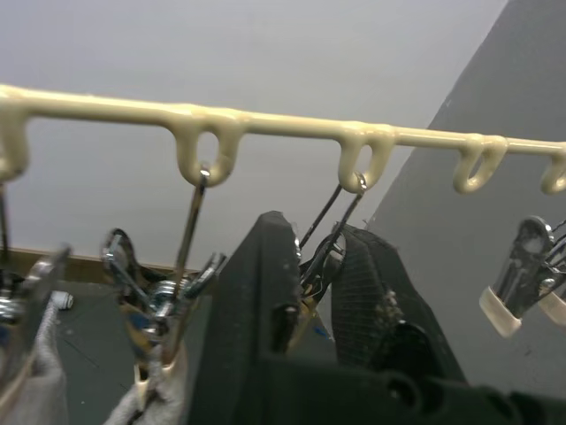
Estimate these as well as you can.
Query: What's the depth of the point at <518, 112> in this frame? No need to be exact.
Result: about 70 cm
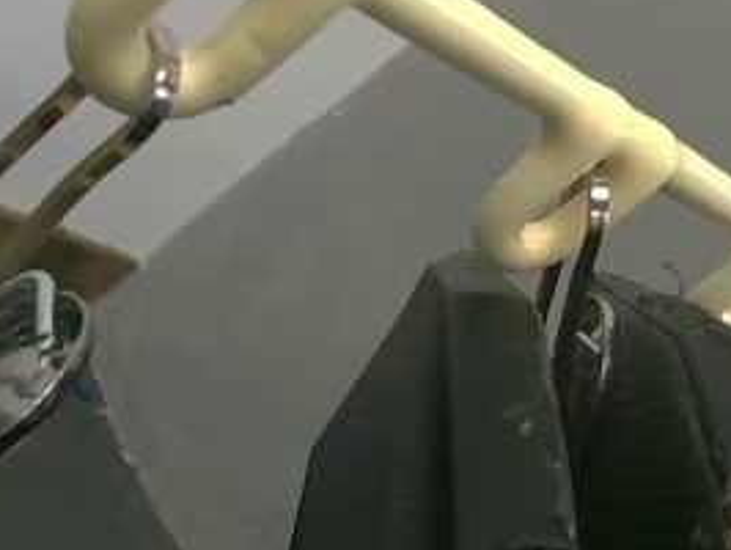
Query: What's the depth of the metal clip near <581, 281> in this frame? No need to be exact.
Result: about 10 cm
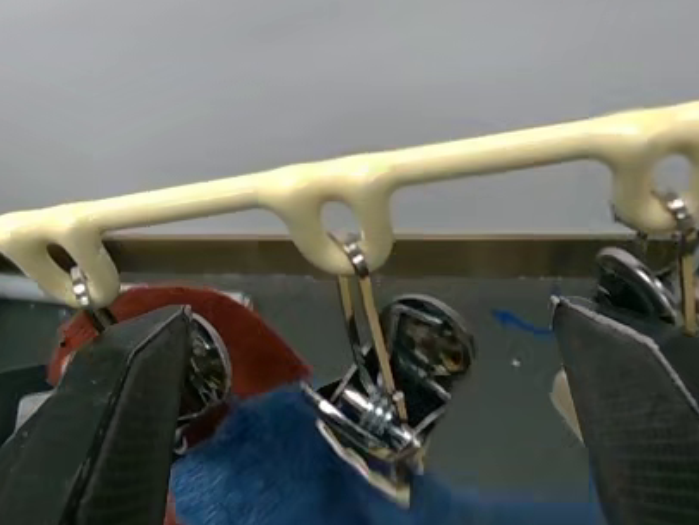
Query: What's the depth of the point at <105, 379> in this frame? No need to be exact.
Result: about 8 cm
